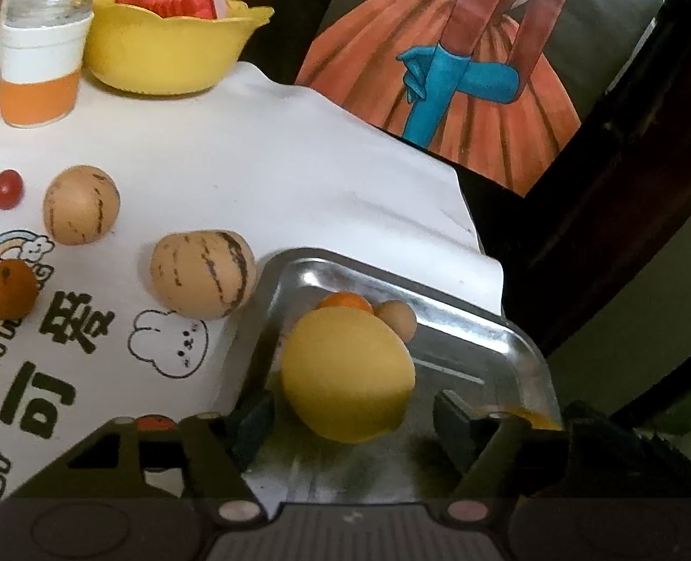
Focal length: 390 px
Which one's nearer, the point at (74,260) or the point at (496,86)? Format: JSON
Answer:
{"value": "point at (74,260)"}
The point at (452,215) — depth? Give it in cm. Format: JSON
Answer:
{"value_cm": 40.2}
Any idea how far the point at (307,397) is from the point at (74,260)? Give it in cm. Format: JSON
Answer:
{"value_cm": 14.9}
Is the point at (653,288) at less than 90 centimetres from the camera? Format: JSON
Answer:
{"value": true}
